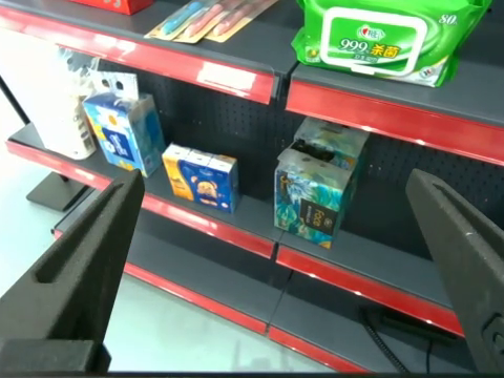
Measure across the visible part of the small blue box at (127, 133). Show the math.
Physical size ~ 15.3 cm
Endpoints: (99, 141), (158, 125)
Apparent size = sqrt((158 - 99)**2 + (141 - 125)**2) = 61 px
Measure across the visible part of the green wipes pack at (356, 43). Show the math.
Physical size ~ 21.1 cm
Endpoints: (292, 43), (461, 43)
Apparent size = 461 - 292 = 169 px
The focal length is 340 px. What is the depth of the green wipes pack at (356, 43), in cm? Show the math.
Depth = focal length * physical size / apparent size = 340 * 21.1 / 169 = 42.4 cm
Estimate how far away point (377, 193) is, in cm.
81.8
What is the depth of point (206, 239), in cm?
114.4
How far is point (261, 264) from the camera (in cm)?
108.6
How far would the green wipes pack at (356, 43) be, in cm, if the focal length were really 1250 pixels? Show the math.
Depth = focal length * physical size / apparent size = 1250 * 21.1 / 169 = 156.1 cm
